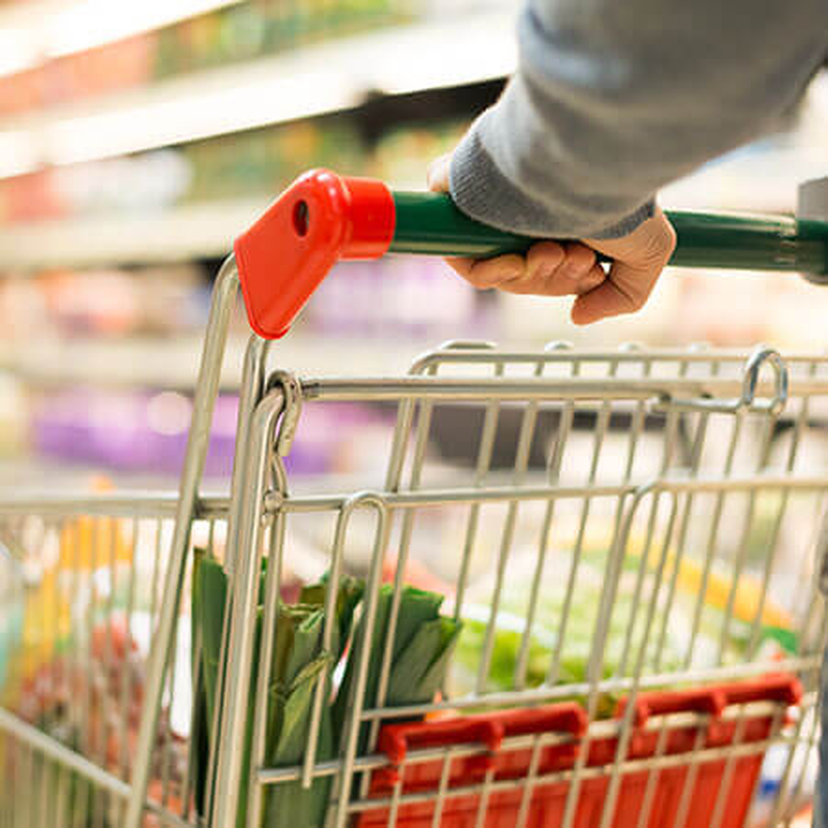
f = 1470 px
How much does the sweater cuff measure along its longest side (m)? Tell me briefly.
=> Physically, the sweater cuff is about 0.090 m in length.
Range to the sweater cuff (m)? Use a full sentence.
=> The distance between the camera and the sweater cuff comes out to 0.703 m.
